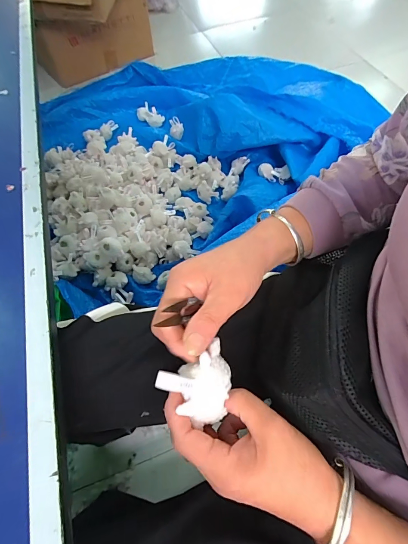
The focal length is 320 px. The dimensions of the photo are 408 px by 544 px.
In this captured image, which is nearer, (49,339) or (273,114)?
(49,339)

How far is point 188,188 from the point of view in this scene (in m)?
1.048

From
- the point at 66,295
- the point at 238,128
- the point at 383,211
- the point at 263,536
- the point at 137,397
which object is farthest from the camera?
the point at 238,128

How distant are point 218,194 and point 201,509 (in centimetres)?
88.4

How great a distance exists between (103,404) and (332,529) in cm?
21.2

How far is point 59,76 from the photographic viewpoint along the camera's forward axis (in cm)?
146.1

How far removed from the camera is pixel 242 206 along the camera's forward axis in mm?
905

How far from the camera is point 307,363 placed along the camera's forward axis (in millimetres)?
269

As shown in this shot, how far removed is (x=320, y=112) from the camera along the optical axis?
40.76 inches

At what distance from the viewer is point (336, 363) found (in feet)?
0.812

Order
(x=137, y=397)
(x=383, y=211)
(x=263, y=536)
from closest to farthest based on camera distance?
(x=263, y=536) → (x=137, y=397) → (x=383, y=211)

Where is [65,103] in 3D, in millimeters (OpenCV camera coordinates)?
(-544, -661, 1261)

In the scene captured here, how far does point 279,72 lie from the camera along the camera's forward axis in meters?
1.262

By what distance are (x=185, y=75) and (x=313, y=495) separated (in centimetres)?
146.9

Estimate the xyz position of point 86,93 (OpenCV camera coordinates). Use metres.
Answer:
(-0.456, -0.696, 1.250)

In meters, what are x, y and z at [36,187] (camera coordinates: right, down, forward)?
(-0.184, -0.093, 0.354)

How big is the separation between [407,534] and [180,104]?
1.323 meters

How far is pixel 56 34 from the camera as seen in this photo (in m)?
1.202

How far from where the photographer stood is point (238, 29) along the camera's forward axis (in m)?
1.766

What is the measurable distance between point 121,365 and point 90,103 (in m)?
1.235

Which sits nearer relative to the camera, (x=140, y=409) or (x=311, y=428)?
(x=311, y=428)

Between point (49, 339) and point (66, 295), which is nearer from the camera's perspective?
point (49, 339)

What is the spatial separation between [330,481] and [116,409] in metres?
0.198
